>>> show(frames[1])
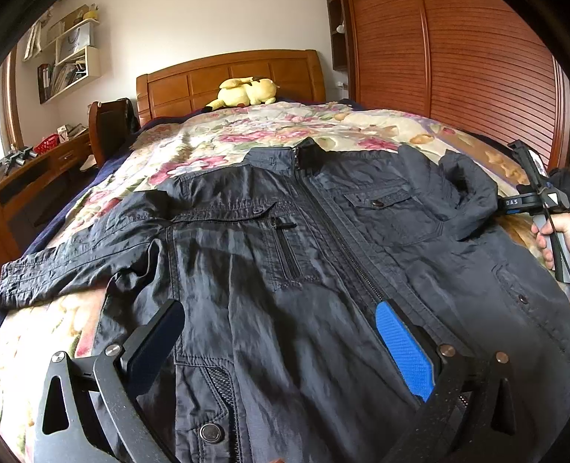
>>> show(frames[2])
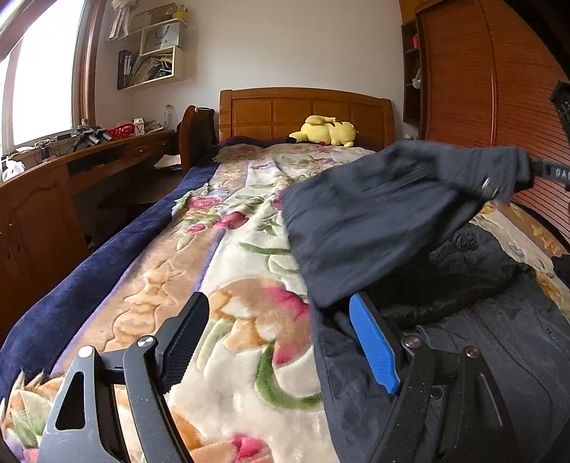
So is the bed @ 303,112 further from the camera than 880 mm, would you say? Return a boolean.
True
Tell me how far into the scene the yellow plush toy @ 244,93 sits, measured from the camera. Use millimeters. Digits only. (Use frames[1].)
1248
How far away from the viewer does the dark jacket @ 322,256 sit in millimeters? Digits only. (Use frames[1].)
238
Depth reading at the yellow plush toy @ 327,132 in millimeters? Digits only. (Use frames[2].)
1438
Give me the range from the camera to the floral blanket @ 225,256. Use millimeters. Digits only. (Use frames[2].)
394
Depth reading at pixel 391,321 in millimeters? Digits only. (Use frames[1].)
85
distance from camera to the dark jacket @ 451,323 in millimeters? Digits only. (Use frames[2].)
229
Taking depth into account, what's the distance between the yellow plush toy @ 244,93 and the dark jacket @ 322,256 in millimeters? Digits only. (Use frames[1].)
1387
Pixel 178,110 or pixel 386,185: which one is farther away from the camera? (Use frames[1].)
pixel 178,110
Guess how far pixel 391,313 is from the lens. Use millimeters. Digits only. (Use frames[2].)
236
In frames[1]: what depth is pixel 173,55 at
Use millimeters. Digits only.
1151
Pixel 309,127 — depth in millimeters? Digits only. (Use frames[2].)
1444
